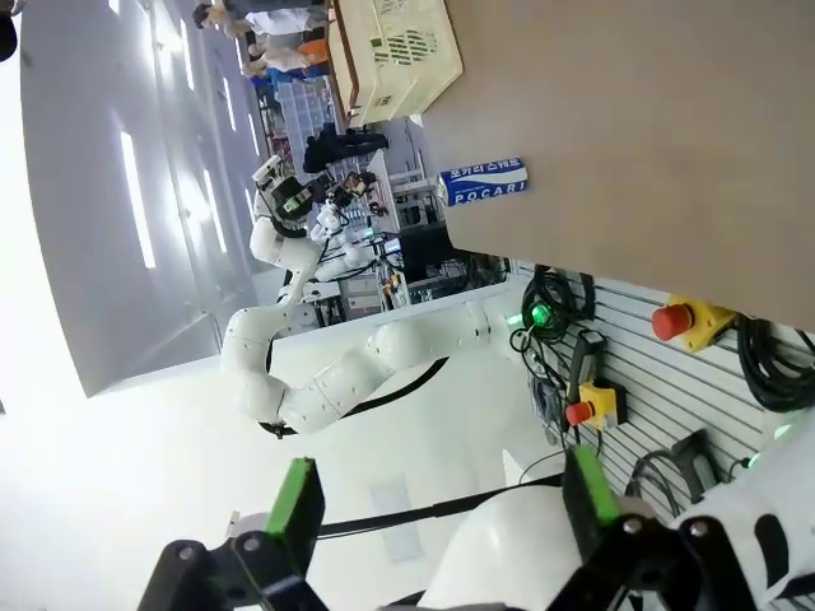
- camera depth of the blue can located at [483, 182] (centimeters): 63.6
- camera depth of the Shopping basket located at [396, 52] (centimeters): 73.0
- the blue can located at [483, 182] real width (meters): 0.050
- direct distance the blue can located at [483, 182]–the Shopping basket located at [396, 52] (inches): 12.5
